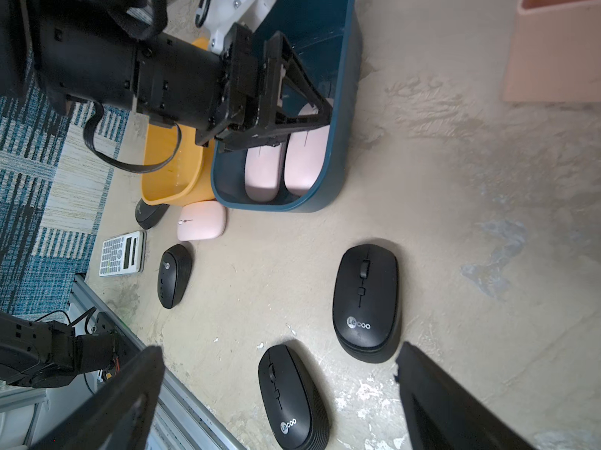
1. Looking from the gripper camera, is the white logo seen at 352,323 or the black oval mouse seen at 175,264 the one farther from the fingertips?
the black oval mouse
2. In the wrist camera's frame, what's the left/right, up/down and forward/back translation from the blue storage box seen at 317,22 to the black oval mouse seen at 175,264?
211 mm to the left, 299 mm down, 80 mm forward
